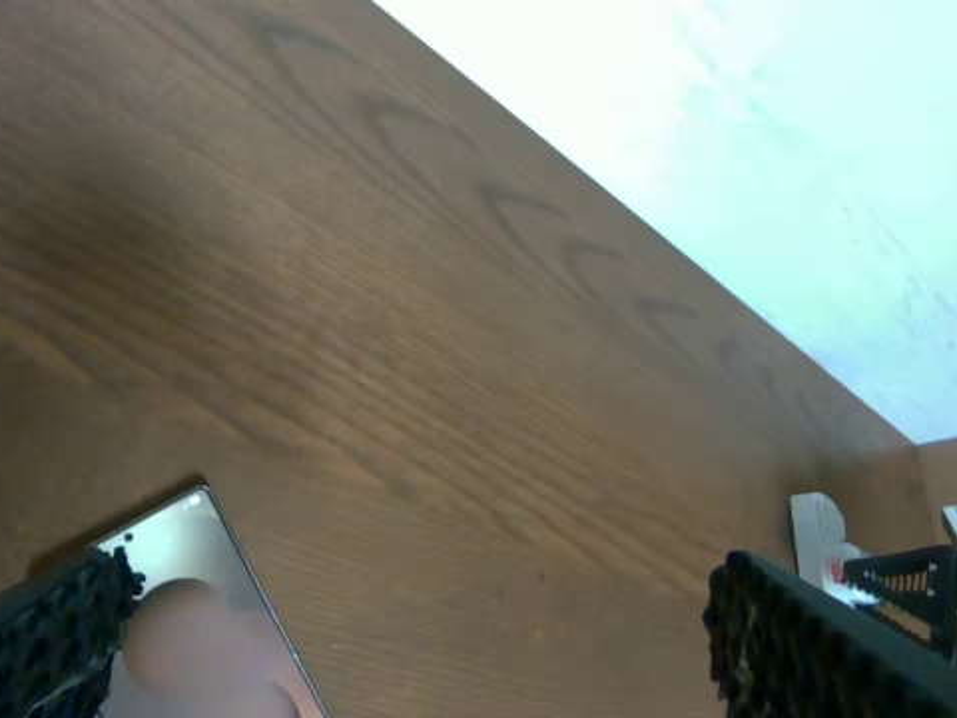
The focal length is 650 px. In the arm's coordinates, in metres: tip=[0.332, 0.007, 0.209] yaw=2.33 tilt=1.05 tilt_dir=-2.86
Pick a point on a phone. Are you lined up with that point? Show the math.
Phone: pixel (206, 665)
Going straight down, the gripper lands at: (74, 623)
Gap right in the picture ≈ 0.051 m
Gap up in the picture ≈ -0.014 m
Picture right, in the arm's axes = (cos(yaw), sin(yaw)) = (cos(2.33), sin(2.33)) = (-0.688, 0.725)
Picture up, in the arm's axes = (-sin(yaw), cos(yaw)) = (-0.725, -0.688)
Move = gap right × picture right + gap up × picture up = 0.051 × (-0.688, 0.725) + (-0.014) × (-0.725, -0.688) = (-0.025, 0.047) m
New position = tip + move = (0.332, 0.007) + (-0.025, 0.047) = (0.307, 0.054) m
Distance to move = √((-0.025)² + 0.047²) = 0.053 m
Lined up (within 0.02 m)? 0.053 ≥ 0.02, so no
